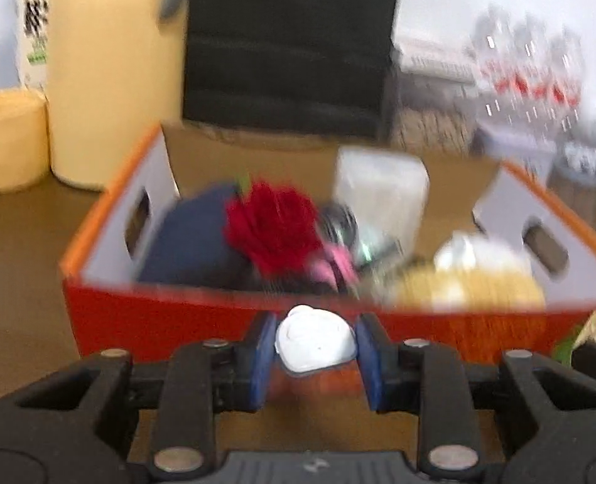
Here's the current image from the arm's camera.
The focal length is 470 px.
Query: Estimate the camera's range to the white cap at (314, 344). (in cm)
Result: The camera is 14.0 centimetres from the white cap at (314, 344).
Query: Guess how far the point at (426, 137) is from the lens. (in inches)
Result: I'd estimate 20.7 inches.
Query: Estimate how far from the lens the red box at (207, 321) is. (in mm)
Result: Looks like 200 millimetres.
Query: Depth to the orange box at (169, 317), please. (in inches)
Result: About 7.8 inches.
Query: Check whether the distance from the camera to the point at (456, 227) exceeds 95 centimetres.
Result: No
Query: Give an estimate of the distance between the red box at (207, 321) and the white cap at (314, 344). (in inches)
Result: Close to 3.0 inches.
